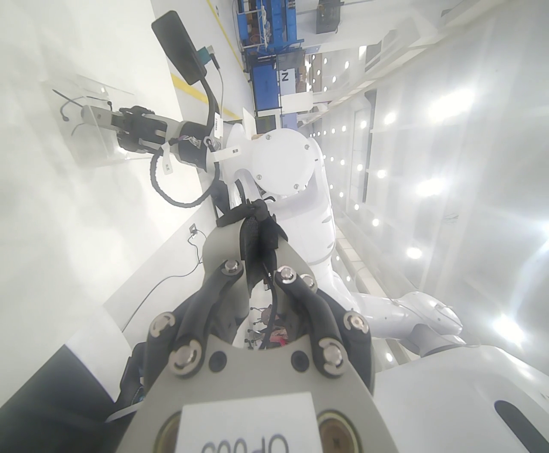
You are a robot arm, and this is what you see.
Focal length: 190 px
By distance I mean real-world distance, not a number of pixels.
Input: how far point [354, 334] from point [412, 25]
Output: Approx. 6.01m.
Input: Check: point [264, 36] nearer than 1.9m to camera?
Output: Nope.
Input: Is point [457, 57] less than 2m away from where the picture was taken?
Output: Nope.
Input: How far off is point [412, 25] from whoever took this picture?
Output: Approx. 3.68m.
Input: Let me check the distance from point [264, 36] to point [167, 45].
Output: Approx. 5.47m.
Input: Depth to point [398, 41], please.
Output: Approx. 3.98m.
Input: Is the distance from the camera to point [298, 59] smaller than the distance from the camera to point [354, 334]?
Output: Nope.
